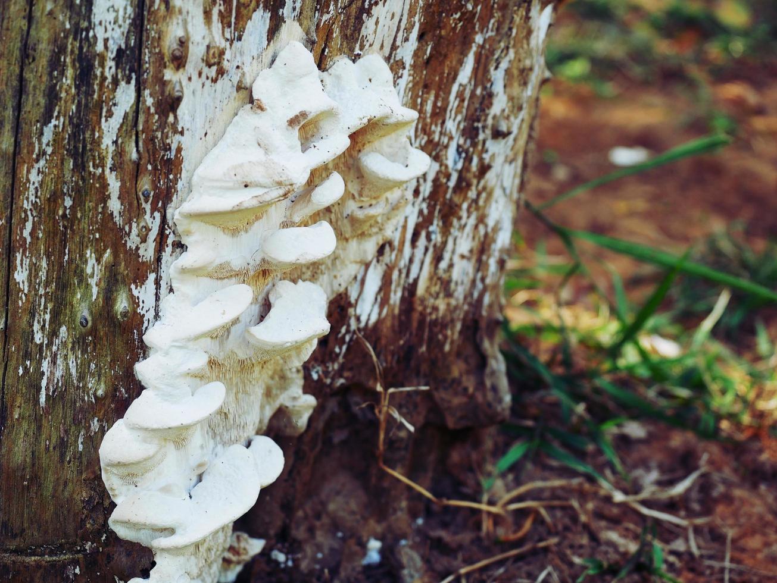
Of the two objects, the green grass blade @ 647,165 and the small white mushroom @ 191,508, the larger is the green grass blade.
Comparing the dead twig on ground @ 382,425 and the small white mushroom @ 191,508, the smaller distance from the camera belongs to the small white mushroom.
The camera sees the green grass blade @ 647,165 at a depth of 53.1 centimeters.
